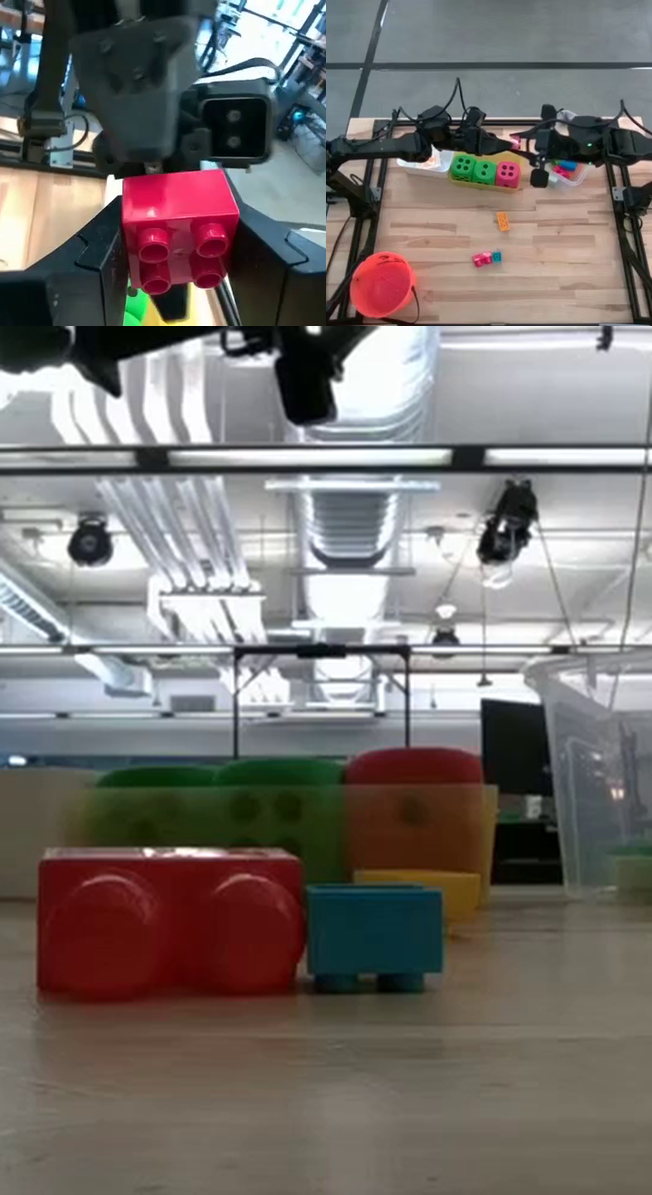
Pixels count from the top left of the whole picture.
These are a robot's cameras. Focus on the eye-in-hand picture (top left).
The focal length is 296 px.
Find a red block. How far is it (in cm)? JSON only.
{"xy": [179, 230], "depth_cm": 8.3}
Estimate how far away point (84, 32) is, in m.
0.124
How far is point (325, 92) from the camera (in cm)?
337.5
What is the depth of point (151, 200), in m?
0.085
